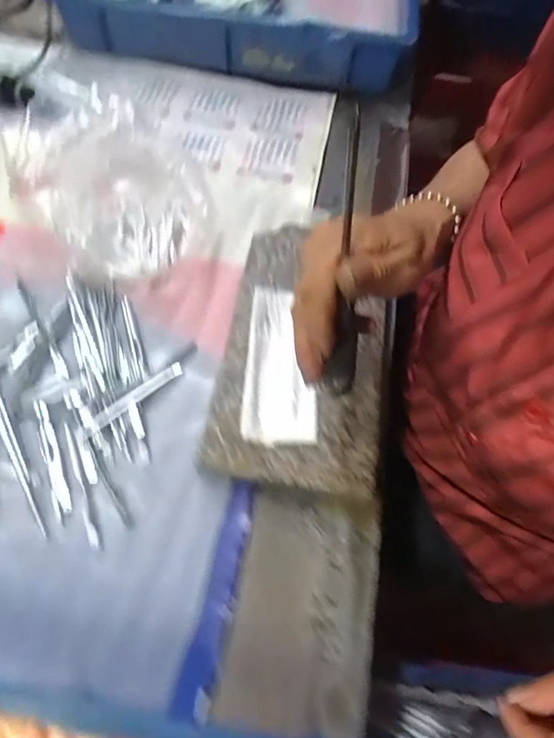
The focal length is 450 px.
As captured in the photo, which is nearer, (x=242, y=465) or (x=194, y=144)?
(x=242, y=465)

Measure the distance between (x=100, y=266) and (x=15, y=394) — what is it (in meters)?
0.138

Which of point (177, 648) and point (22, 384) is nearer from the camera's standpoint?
point (177, 648)

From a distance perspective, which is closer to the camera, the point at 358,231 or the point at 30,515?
the point at 358,231

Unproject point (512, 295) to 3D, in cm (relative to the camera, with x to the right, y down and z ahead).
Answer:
(14.0, -4.4, 26.7)

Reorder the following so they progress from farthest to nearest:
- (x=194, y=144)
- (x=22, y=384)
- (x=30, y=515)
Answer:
1. (x=194, y=144)
2. (x=22, y=384)
3. (x=30, y=515)

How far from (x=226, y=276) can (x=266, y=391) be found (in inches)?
5.49

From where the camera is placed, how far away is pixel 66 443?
14.35 inches

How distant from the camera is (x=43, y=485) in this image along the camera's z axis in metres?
0.349

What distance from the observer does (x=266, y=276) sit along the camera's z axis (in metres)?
0.404

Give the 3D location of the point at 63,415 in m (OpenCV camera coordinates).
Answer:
(-0.177, 0.039, 0.372)

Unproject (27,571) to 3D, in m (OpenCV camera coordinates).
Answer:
(-0.179, 0.145, 0.323)

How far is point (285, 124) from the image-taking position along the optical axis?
528 mm

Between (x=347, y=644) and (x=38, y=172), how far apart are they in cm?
50.0

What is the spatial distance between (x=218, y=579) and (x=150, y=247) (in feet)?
0.999

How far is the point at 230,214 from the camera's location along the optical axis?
469mm

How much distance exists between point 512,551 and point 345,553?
0.187 metres

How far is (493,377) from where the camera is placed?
0.266m

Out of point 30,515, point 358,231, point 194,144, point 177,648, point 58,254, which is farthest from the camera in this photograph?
point 194,144

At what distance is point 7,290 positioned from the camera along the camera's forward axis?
42.6cm

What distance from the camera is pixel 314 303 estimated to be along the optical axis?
9.49 inches

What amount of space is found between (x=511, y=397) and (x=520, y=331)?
0.038m

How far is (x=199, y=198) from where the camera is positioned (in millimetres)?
465
